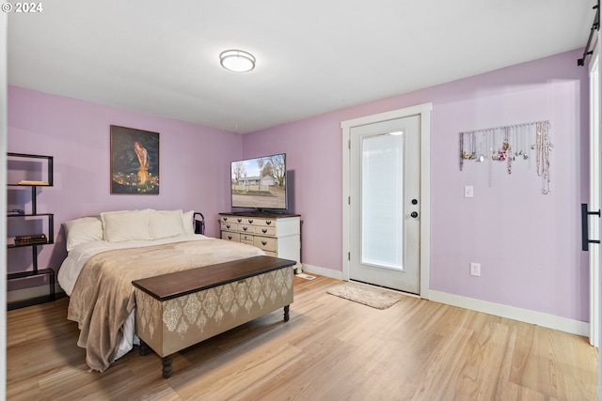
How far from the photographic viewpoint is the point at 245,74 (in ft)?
9.11

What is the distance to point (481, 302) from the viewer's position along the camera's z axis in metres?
2.77

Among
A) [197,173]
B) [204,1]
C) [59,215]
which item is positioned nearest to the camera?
[204,1]

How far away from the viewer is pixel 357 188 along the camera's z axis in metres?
3.72

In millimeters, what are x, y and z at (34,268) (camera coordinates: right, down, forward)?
(-2889, 734, 3104)

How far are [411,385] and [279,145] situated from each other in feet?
12.1

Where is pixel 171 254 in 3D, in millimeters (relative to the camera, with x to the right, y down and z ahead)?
(-1174, 487, 2600)

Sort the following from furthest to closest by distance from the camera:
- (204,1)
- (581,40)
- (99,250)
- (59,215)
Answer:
1. (59,215)
2. (99,250)
3. (581,40)
4. (204,1)

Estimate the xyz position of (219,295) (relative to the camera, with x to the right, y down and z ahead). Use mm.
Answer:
(-579, 676, 2039)

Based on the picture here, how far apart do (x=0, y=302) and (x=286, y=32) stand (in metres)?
2.17

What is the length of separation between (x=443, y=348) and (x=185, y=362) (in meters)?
1.84

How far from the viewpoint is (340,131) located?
3.89 metres

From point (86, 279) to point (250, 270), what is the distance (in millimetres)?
1444

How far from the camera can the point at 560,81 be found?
2381 millimetres

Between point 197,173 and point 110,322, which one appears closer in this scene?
point 110,322

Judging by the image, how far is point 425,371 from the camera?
1852 millimetres

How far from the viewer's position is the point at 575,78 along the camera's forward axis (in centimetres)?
232

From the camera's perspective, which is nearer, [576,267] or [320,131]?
[576,267]

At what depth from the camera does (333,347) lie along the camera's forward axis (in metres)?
2.15

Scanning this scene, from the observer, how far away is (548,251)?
7.95ft

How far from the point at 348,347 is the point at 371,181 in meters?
2.06

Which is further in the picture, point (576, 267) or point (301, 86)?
point (301, 86)

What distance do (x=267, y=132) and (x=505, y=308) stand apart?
3.95m
